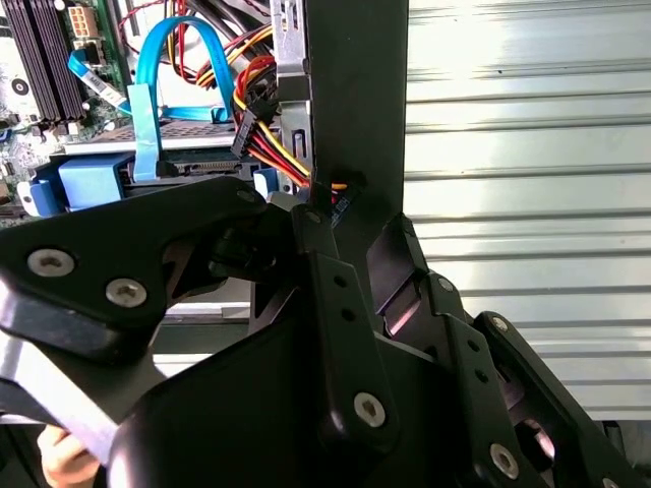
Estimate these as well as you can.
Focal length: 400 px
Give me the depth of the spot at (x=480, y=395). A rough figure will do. Approximately 8cm.
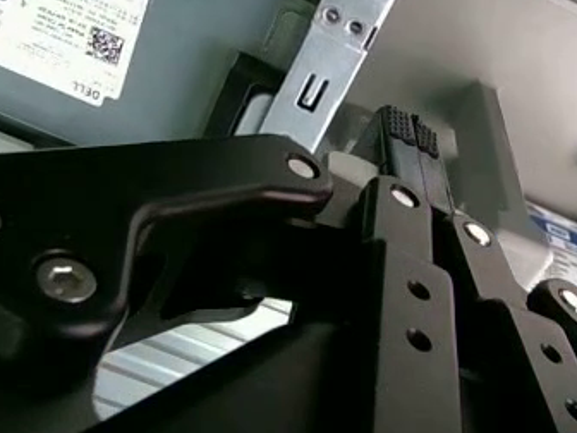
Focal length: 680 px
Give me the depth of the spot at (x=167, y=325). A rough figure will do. Approximately 10cm.
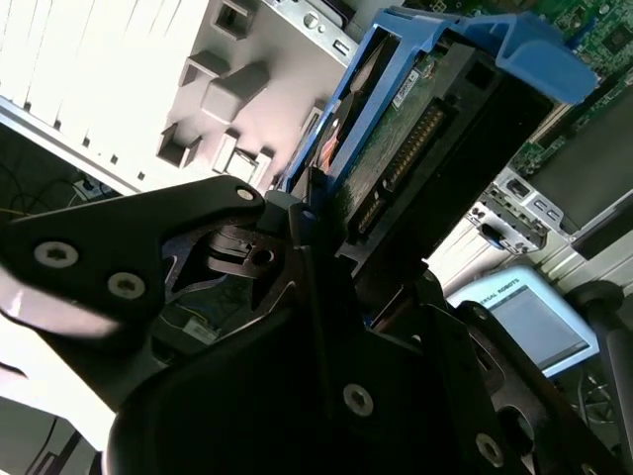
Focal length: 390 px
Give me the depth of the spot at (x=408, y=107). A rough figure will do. Approximately 12cm.
